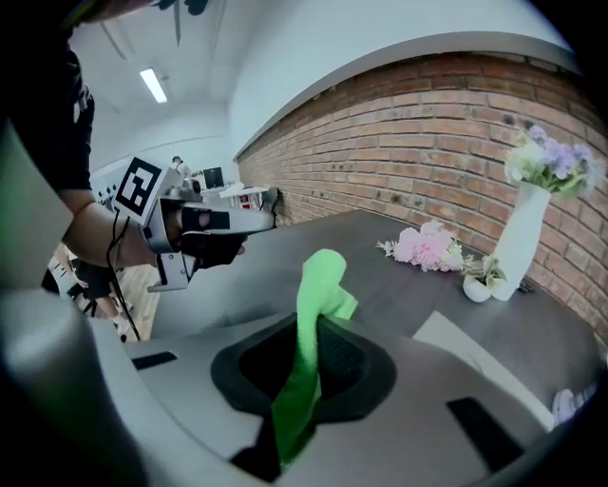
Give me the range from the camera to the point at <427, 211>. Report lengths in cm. around 44 cm
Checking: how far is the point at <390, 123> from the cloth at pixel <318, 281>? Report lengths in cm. around 70 cm
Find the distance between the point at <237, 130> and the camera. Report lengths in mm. around 2043 mm
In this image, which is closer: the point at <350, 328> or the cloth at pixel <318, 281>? the point at <350, 328>
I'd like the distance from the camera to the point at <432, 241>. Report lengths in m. around 0.25 m
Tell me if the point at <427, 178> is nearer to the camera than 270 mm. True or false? false
